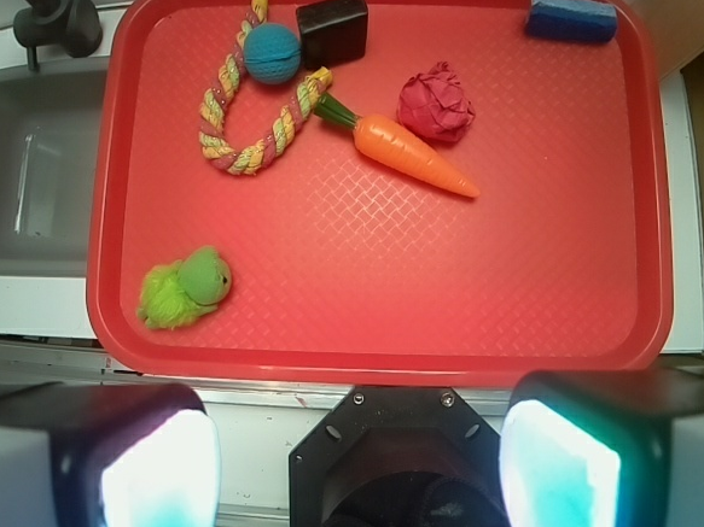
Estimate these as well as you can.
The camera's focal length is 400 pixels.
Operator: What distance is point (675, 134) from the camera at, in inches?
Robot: 11.6 in
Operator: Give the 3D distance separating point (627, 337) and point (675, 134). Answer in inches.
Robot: 6.5 in
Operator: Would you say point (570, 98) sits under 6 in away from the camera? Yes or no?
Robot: no
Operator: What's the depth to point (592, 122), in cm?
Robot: 29.3 cm
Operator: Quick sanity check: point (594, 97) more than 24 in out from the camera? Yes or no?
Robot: no
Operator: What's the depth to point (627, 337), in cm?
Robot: 27.6 cm
